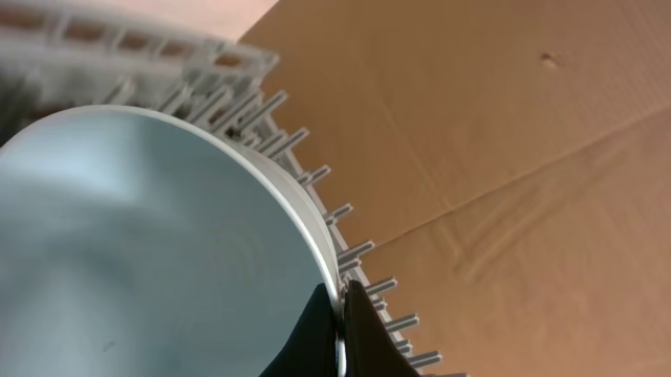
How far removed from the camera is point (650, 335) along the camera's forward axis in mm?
415

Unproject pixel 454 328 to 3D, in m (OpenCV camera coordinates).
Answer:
(0.183, 0.212, 0.507)

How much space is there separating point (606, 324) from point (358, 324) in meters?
0.521

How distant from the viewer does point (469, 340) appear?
0.502 metres

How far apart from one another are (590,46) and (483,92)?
117mm

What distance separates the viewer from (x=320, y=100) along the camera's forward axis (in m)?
0.513

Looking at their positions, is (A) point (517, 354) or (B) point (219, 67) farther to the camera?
(A) point (517, 354)

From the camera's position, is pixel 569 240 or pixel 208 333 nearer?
pixel 208 333

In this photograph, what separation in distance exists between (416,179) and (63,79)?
0.401 meters

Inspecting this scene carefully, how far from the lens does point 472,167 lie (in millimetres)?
453

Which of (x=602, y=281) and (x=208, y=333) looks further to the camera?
(x=602, y=281)

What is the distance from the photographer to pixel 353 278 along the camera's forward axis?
0.475 metres

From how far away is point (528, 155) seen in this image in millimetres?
425

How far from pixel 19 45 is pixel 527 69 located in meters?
0.475

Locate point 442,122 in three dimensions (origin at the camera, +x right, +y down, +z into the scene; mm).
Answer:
(148, -87, 455)

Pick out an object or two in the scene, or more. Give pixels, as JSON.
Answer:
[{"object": "blue bowl", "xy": [148, 241]}]

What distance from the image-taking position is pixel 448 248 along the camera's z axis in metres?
0.487

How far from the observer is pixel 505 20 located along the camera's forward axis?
404 mm
